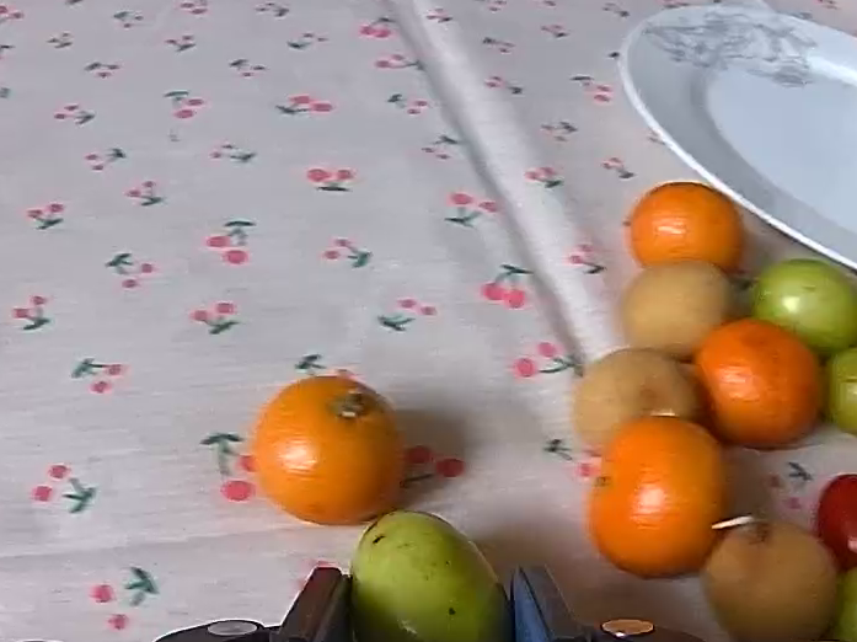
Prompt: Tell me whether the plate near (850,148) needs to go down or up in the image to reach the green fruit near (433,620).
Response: down

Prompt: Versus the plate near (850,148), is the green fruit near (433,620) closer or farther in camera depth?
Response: closer

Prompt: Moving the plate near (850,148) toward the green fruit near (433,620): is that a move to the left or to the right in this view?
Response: left

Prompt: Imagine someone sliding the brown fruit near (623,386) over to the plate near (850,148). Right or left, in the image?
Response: right

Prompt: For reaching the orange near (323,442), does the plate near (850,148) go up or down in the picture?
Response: down

